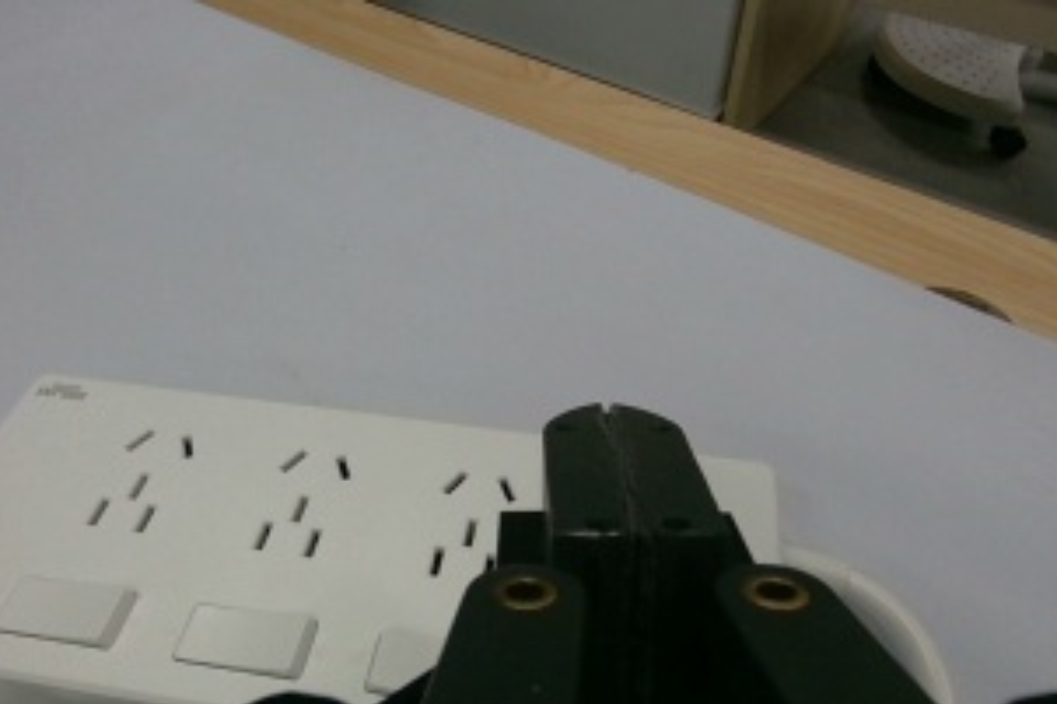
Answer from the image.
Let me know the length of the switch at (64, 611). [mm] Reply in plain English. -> Along its longest axis, the switch at (64, 611) measures 29 mm.
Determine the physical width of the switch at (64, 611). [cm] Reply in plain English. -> The real width of the switch at (64, 611) is roughly 1.3 cm.
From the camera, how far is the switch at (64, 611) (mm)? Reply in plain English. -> The switch at (64, 611) is at a depth of 172 mm.
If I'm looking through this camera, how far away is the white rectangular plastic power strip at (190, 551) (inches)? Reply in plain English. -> The white rectangular plastic power strip at (190, 551) has a depth from the camera of 7.2 in.
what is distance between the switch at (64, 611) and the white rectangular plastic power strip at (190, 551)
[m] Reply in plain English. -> Measured in 3D, the distance from the switch at (64, 611) to the white rectangular plastic power strip at (190, 551) is 0.029 m.
